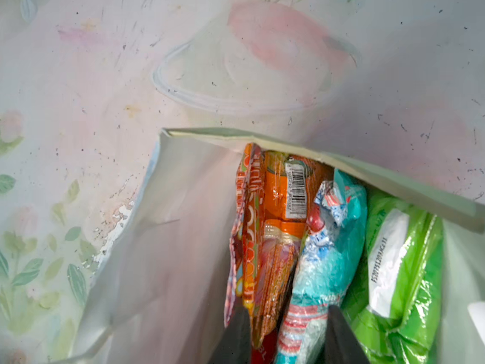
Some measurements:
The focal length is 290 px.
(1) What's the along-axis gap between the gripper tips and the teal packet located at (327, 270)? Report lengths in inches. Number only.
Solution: 2.2
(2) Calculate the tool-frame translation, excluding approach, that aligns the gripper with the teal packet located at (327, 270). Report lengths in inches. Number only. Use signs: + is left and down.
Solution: -1.0, 1.5
